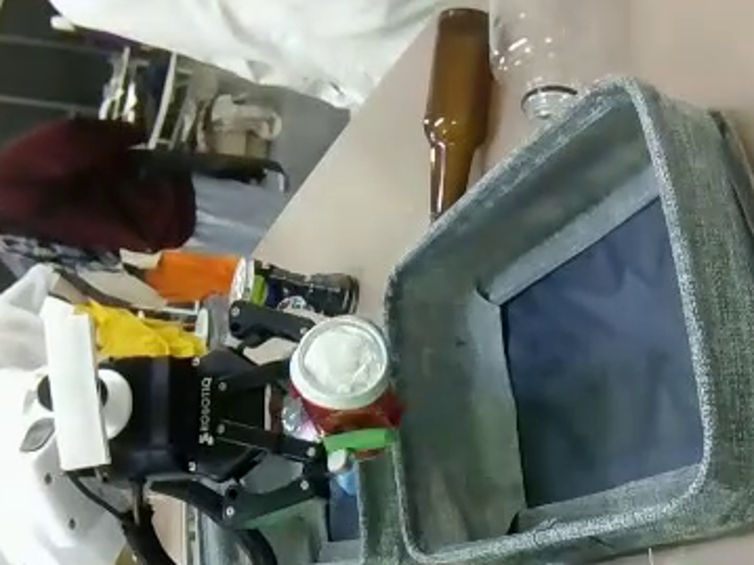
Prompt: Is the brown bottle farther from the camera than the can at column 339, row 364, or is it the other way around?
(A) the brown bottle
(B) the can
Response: A

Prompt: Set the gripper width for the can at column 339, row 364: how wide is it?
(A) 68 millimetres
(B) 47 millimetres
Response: B

